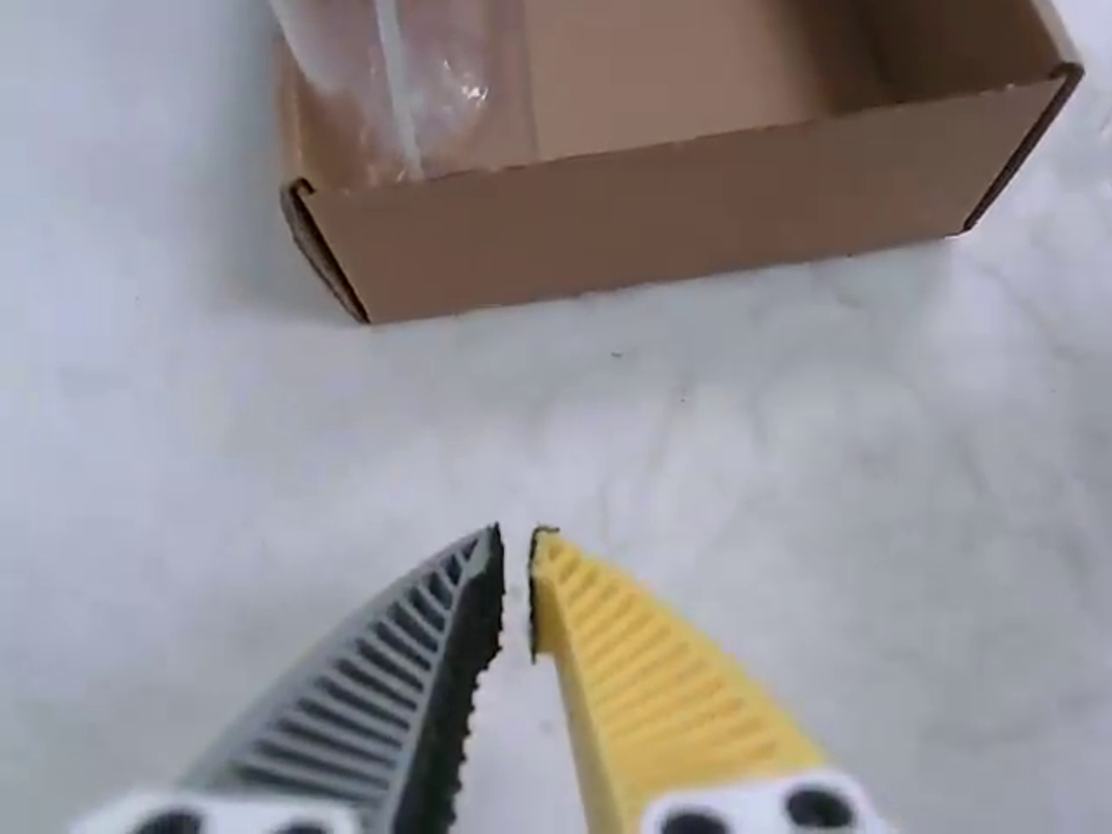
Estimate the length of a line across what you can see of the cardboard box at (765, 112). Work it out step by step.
Actual span ≈ 15.0 cm
Opposite edges: (286, 184), (1079, 66)
Span in pixels = √((1079 - 286)² + (184 - 66)²) = 802 px
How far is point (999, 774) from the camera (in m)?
0.150
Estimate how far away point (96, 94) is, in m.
0.222
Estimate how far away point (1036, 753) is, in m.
0.152
